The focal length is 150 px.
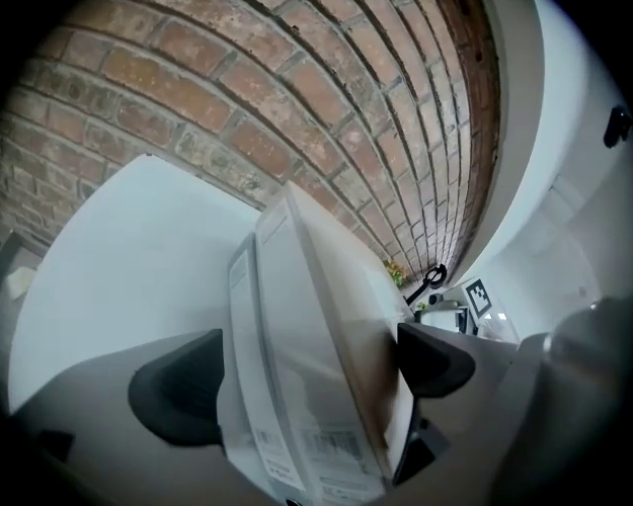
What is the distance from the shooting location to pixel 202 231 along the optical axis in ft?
0.525

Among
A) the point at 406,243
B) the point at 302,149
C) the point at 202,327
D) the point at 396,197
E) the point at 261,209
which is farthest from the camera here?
the point at 406,243

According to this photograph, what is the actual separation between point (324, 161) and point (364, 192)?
12.3cm

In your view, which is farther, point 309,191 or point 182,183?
point 309,191

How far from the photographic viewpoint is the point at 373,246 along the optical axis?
51.0 centimetres

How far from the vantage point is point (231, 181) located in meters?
0.221

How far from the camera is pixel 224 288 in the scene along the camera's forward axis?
0.479ft

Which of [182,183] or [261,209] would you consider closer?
[182,183]

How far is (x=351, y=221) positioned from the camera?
15.09 inches

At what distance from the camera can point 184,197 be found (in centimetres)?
15.9

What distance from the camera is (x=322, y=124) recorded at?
0.196 metres

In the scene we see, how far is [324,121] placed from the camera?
19.2 centimetres

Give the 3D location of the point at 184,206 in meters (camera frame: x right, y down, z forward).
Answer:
(-0.166, -0.059, 0.153)

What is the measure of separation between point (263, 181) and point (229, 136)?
0.300 ft

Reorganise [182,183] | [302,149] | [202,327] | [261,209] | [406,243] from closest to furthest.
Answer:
[202,327] < [182,183] < [302,149] < [261,209] < [406,243]

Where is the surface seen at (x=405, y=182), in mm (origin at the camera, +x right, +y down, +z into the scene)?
(219, -174, 327)

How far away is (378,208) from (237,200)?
32.7 cm

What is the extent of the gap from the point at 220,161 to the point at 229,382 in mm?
278

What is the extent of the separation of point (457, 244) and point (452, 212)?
0.525m

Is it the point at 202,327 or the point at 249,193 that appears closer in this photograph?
the point at 202,327

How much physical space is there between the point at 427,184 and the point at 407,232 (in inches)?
7.70

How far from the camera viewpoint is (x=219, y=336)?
76 millimetres

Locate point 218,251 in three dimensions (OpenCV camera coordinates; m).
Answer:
(-0.118, -0.002, 0.165)
